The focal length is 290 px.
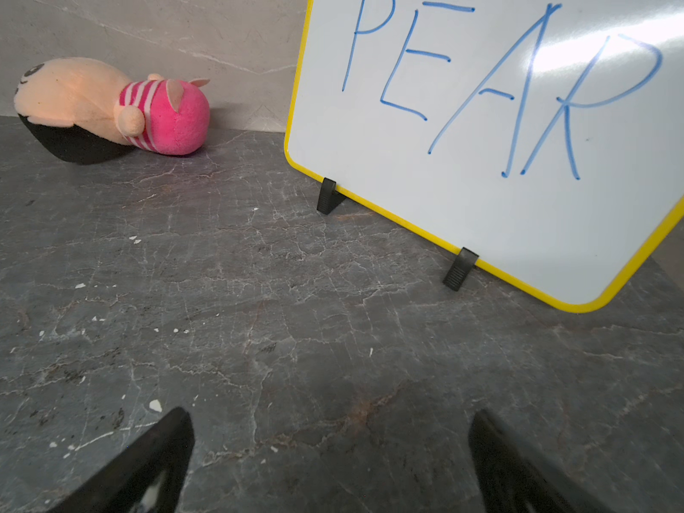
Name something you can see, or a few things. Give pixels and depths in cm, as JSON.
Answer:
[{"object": "yellow-rimmed whiteboard", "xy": [473, 200], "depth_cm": 21.4}, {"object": "plush doll", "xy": [119, 111], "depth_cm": 29.4}]

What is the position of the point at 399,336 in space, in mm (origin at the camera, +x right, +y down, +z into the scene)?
(40, 52, 201)

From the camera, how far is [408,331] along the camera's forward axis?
203mm

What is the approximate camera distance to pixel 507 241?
207 mm

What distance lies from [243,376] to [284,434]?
0.042m

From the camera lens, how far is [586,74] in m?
0.168

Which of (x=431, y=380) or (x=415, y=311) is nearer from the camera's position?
(x=431, y=380)

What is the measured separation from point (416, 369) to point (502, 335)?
0.069 meters

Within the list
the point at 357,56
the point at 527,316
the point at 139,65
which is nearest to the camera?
the point at 527,316

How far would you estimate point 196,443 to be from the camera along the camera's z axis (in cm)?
15.4

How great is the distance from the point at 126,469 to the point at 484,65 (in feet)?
0.840

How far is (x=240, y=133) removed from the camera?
38.2 centimetres

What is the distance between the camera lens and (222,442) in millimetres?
155

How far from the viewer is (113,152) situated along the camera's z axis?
1.063 feet

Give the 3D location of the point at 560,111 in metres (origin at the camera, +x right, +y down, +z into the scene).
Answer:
(0.133, -0.082, 0.177)

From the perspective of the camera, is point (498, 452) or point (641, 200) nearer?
point (498, 452)

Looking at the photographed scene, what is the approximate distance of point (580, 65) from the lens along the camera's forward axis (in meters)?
0.169

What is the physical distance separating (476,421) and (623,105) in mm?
184
